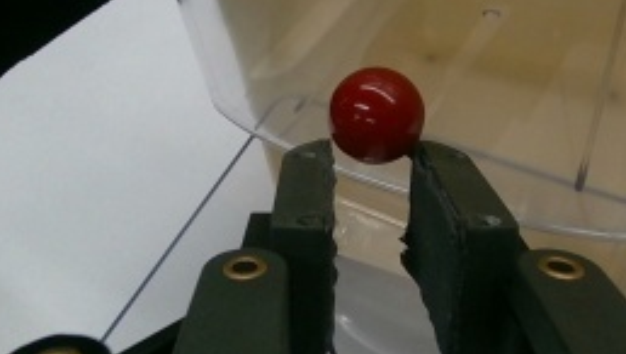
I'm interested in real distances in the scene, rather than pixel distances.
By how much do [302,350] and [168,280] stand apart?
0.178 m

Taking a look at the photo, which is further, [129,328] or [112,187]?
[112,187]

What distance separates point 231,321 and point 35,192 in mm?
272

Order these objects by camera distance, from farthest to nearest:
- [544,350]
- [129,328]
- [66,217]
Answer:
1. [66,217]
2. [129,328]
3. [544,350]

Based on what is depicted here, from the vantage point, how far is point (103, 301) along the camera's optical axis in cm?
24.3

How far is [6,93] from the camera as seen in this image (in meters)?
0.361

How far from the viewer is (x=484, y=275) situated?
7.7 centimetres

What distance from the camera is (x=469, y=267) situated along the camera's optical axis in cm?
7.7

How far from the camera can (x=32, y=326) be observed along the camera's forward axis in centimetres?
24.0

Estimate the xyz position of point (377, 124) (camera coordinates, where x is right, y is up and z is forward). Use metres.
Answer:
(0.013, 0.011, 0.106)

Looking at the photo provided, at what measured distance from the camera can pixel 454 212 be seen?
81 mm

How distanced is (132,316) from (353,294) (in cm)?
9.7

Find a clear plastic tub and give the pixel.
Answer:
(496, 44)

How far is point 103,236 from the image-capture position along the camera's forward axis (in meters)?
0.268

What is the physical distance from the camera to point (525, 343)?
0.240 ft

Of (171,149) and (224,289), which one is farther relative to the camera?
(171,149)

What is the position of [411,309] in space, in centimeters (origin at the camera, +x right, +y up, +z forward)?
(4.1, -5.4, 22.0)

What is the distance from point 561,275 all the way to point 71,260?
0.243m

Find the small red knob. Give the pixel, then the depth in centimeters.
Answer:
(374, 112), 10.5 centimeters
